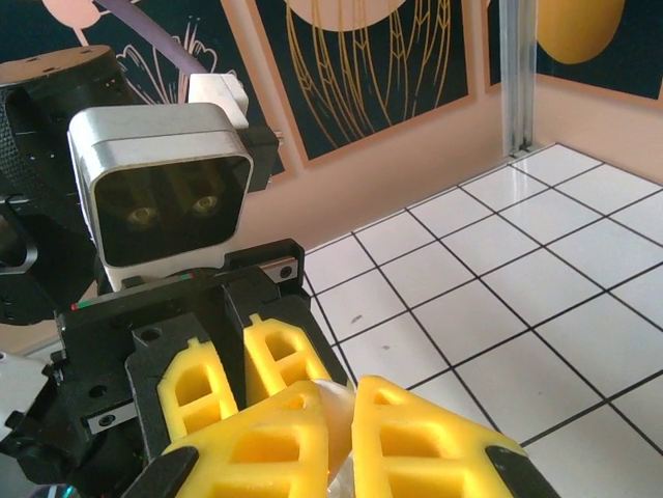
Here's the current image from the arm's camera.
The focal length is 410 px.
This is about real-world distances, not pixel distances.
Between the spot at column 630, row 232 and the spot at column 531, row 379, the distance is 0.260 m.
In this image, the depth of the spot at column 554, row 419 is roughly 0.371 m.
The estimated depth of the spot at column 134, row 472 from the camera is 0.431 m.
From the viewpoint of this photo, the spot at column 531, row 379 is 0.407 m away.
